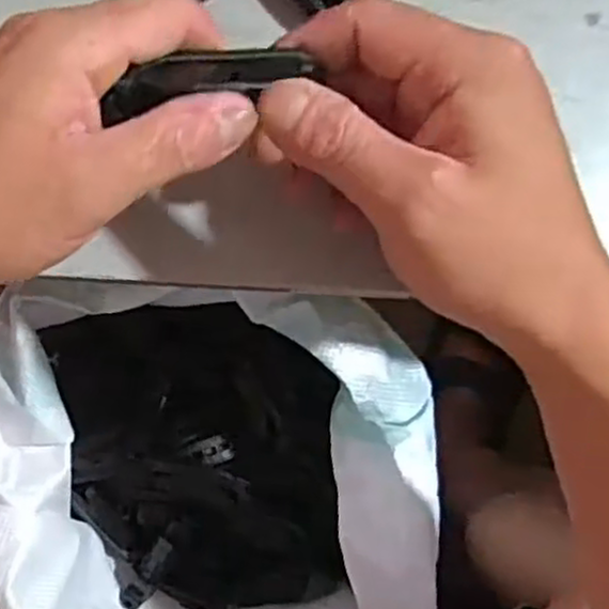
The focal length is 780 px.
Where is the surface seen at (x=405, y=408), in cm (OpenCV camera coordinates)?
(5.2, 5.9, 44.6)

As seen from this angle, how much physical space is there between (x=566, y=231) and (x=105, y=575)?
0.383 m

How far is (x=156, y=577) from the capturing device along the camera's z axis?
508 millimetres

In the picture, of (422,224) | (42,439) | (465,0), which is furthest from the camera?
(42,439)

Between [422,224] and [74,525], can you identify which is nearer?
[422,224]

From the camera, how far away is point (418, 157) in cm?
25.6

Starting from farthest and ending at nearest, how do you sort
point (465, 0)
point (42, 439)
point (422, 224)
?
1. point (42, 439)
2. point (465, 0)
3. point (422, 224)

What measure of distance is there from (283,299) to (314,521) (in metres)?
0.200

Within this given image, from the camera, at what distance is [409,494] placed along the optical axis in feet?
1.411

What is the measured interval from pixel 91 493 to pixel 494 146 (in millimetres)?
374

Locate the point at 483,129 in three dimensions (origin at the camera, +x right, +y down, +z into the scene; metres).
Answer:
(0.051, -0.051, 0.262)

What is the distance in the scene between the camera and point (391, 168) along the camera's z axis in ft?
0.838

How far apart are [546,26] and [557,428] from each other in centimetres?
17.0

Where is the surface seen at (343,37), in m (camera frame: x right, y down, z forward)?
(0.010, -0.086, 0.279)

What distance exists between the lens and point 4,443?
42.3 cm

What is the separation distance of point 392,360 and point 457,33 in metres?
0.210

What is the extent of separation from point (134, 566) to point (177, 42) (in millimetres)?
372

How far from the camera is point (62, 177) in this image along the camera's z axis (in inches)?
9.20

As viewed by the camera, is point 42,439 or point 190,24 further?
point 42,439

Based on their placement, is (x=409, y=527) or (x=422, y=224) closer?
(x=422, y=224)

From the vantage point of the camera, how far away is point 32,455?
0.426 metres

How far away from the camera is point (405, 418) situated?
1.457 feet

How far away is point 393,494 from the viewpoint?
442 mm
